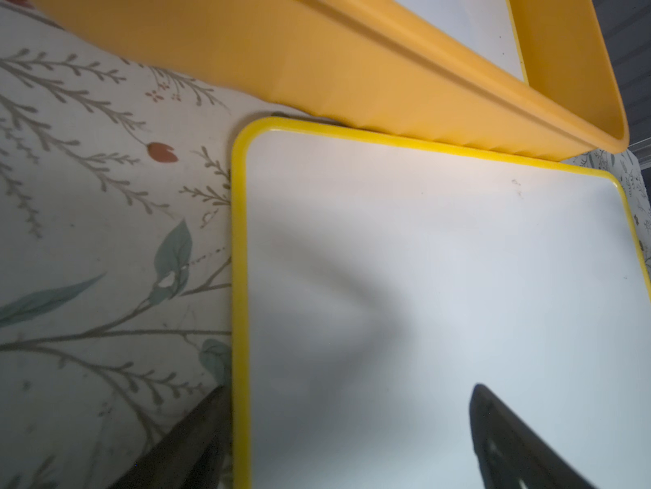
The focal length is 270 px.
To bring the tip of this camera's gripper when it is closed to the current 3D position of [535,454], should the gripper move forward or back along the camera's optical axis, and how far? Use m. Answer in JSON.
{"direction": "back", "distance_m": 0.034}

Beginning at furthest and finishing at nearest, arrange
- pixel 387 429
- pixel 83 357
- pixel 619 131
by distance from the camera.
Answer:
pixel 619 131
pixel 387 429
pixel 83 357

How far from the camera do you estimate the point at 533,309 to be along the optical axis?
14.7cm

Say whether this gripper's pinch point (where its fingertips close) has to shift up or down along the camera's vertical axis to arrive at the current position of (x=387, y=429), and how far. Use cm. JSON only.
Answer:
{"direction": "down", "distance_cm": 2.5}

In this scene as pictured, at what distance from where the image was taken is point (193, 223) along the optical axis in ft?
0.36

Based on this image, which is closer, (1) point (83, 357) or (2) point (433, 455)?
(1) point (83, 357)

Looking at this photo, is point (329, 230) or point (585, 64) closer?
point (329, 230)

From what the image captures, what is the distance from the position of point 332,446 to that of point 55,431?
0.281 ft

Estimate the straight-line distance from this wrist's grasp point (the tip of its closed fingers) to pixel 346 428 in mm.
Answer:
25

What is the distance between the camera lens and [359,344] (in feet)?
0.38

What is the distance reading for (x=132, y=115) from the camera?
0.11 metres

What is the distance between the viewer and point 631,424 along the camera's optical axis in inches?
6.12

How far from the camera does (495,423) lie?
7.4 centimetres

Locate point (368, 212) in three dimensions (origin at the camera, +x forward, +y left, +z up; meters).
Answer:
(0.124, -0.020, 0.014)

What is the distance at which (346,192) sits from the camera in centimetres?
12.4

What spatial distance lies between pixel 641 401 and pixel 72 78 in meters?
0.34

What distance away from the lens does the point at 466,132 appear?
0.453 ft

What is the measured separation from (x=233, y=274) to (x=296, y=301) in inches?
1.03

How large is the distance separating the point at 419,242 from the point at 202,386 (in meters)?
0.10

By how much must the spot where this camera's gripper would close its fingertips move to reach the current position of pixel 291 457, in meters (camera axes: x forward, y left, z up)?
(0.007, 0.021, -0.023)

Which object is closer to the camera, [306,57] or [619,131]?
[306,57]

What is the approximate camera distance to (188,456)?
0.242ft

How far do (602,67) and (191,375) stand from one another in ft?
1.01

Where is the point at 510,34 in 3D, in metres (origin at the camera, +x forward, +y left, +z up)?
(0.226, -0.163, 0.173)

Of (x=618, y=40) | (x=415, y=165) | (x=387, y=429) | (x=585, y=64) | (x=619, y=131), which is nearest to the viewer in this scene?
(x=387, y=429)

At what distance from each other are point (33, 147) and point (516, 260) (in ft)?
0.70

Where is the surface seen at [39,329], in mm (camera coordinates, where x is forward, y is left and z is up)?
(86, 82, -23)
